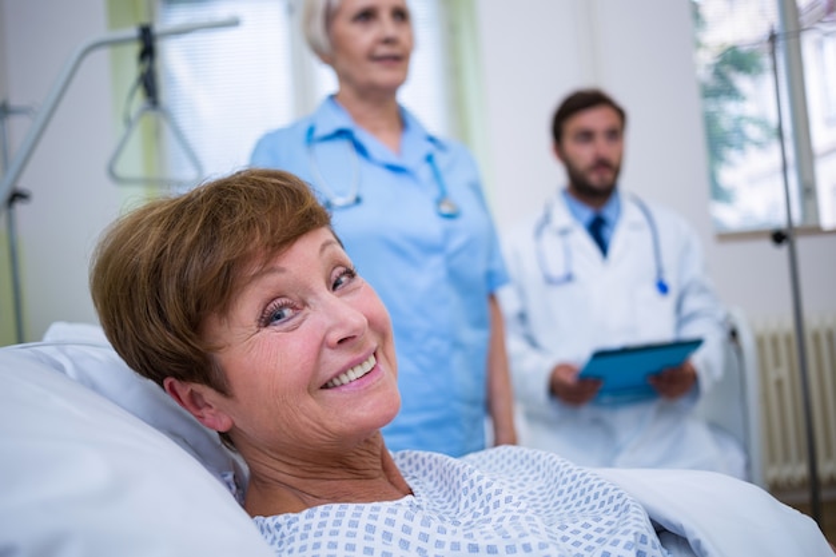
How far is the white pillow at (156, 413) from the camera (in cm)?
94.4
